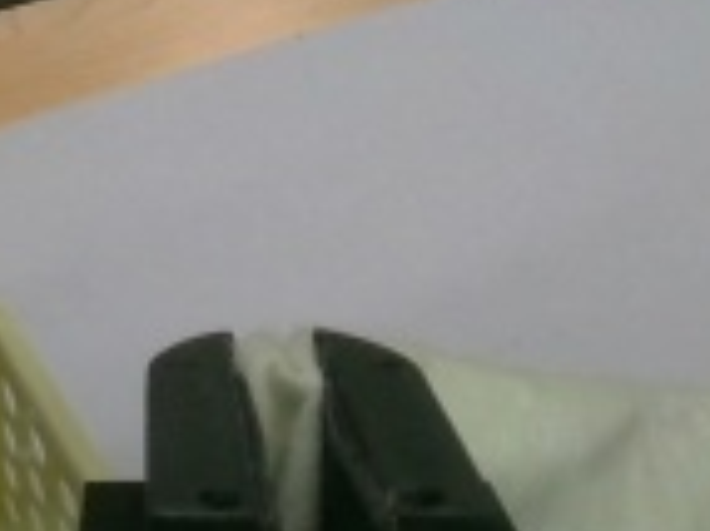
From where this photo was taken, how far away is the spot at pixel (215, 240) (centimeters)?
37.5
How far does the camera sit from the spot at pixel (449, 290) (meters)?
0.379
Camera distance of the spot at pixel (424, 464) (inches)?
3.4
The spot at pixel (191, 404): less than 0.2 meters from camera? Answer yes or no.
yes
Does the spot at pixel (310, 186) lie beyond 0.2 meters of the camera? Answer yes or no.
yes
